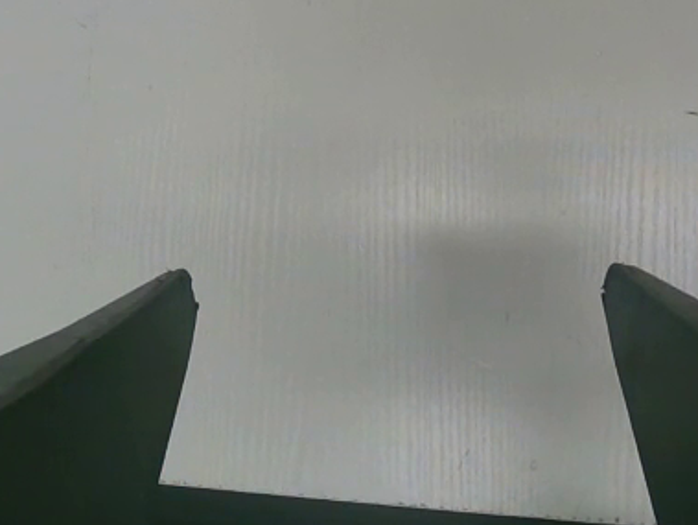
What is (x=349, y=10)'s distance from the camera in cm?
33.4

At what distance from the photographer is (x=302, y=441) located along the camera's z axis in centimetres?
35.0

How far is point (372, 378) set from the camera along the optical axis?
1.116ft

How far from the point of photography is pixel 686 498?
0.356 ft

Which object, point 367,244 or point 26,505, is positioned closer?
point 26,505

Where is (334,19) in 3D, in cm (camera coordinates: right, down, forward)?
(-0.7, -11.7, 33.5)

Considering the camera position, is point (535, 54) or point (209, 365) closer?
point (535, 54)

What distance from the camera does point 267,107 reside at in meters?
0.344

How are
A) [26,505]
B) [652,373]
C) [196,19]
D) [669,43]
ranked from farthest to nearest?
[196,19] > [669,43] > [652,373] > [26,505]

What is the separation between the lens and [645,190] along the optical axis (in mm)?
306

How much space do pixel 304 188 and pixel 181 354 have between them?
203mm

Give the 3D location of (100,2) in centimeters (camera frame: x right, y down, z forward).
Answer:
(-12.4, -13.1, 35.8)

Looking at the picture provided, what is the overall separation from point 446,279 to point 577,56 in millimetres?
117

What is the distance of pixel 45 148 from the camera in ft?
1.214

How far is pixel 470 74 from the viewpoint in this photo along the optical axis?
32.2 cm

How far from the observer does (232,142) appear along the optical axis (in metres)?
0.348

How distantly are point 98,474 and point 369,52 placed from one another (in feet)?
0.861

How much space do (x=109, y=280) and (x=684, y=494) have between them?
30.9 centimetres

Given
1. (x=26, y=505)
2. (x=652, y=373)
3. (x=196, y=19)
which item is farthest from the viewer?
(x=196, y=19)

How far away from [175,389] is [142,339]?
22 mm

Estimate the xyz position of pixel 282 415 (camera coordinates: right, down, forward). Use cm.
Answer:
(-3.1, 7.1, 35.2)

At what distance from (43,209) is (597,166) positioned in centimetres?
27.2

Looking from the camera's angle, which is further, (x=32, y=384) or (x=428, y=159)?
(x=428, y=159)
